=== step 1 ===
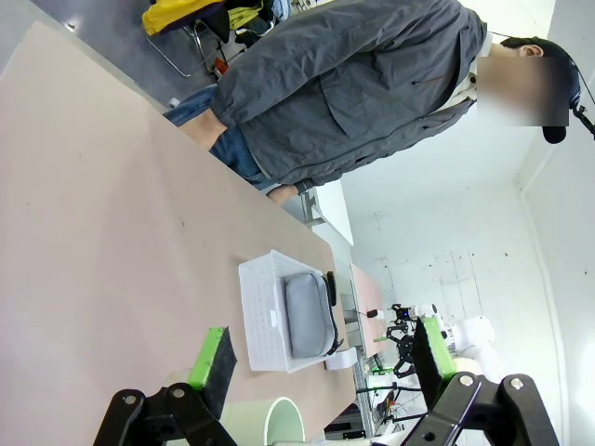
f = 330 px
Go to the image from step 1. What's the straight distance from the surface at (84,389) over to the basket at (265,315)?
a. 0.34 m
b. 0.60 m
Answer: a.
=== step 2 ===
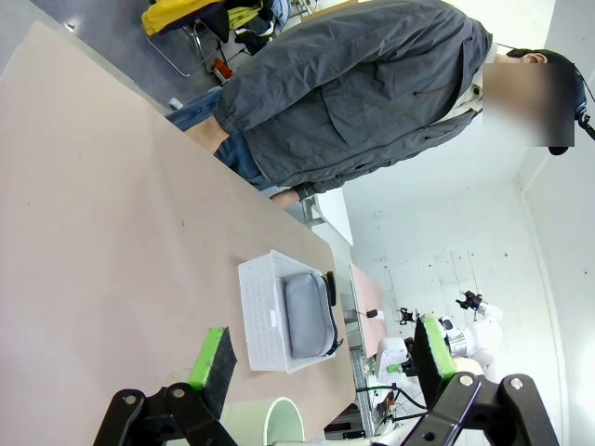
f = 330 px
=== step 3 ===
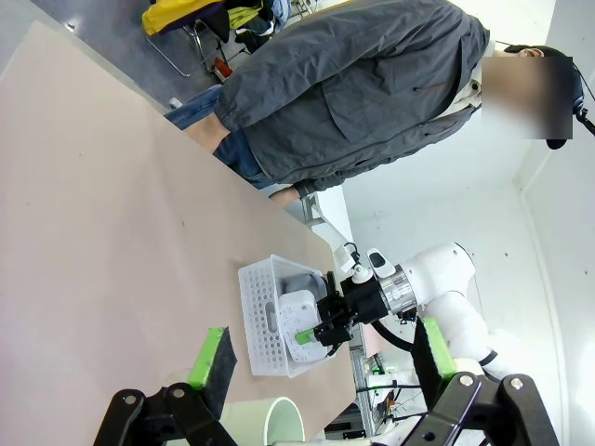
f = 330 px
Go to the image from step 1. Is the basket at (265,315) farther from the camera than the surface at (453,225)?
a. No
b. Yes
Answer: a.
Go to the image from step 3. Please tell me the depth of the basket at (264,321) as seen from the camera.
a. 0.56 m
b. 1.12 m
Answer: a.
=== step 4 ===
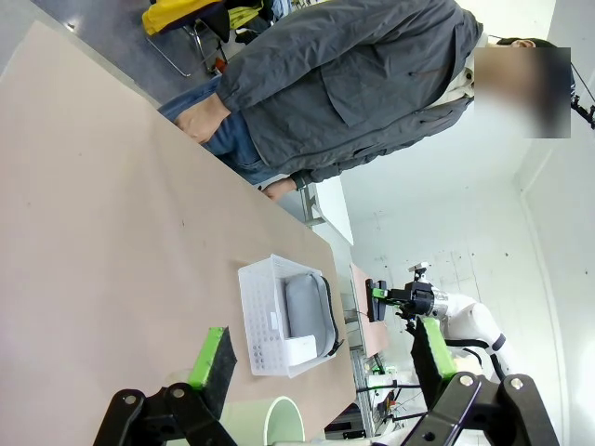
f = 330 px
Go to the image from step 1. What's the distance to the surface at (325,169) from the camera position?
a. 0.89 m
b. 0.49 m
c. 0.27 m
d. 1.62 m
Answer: a.
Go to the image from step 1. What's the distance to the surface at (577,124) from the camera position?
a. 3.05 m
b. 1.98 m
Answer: b.
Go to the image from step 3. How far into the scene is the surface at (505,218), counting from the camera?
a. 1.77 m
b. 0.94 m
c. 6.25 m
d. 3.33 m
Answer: d.
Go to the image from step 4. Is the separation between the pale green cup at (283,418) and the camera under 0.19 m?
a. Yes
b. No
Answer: b.
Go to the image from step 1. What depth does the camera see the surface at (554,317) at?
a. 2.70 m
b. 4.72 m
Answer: a.
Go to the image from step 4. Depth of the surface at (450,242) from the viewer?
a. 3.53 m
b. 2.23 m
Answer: a.
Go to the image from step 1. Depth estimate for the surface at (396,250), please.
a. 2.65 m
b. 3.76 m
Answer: b.
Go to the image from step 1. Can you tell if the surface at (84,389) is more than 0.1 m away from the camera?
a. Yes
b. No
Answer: a.
